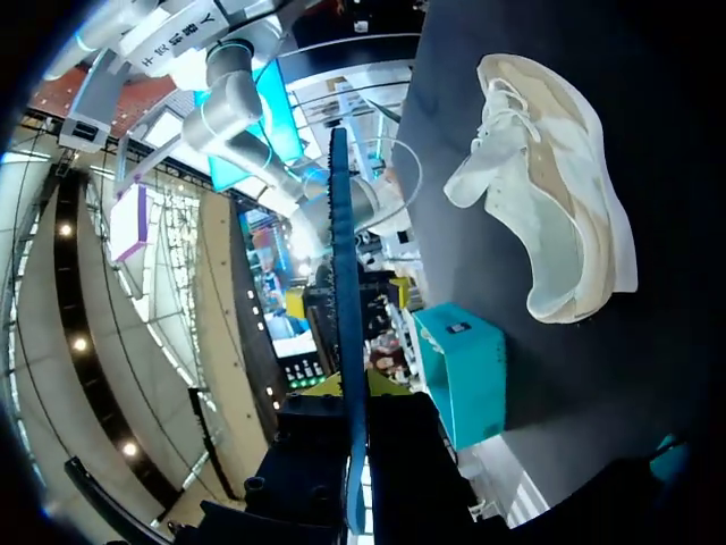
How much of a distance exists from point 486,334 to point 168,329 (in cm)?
566.3

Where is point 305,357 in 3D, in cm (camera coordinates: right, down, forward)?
(-164.7, 236.9, 683.2)

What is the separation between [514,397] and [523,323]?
0.648 feet

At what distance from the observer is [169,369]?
3.47 meters

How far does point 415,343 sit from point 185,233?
5527mm

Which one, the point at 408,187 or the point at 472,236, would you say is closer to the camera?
the point at 472,236

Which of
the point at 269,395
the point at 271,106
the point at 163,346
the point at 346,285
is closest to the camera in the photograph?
the point at 346,285

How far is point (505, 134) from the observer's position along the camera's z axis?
13.5 centimetres

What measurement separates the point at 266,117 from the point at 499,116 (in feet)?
5.01

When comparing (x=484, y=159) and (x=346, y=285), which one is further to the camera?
(x=484, y=159)

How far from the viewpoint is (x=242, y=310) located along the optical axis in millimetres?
5927

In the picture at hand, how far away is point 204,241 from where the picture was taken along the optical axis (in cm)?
516.7

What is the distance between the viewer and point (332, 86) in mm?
2214

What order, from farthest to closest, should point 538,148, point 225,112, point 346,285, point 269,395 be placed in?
point 269,395 > point 225,112 > point 538,148 > point 346,285

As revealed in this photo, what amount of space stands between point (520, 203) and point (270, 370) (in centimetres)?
724.5

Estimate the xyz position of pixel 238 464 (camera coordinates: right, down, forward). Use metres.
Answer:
(-2.964, 4.545, 3.949)

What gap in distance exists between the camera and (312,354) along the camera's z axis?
269.24 inches

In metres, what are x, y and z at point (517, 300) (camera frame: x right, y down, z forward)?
(0.275, 0.039, 0.354)

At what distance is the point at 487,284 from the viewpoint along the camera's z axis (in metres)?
0.47

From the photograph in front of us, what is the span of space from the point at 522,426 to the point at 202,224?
22.912 feet

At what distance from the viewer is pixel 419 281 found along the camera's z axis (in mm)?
2690

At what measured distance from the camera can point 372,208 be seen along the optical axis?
46.4 centimetres

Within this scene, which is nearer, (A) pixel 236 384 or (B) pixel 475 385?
(B) pixel 475 385
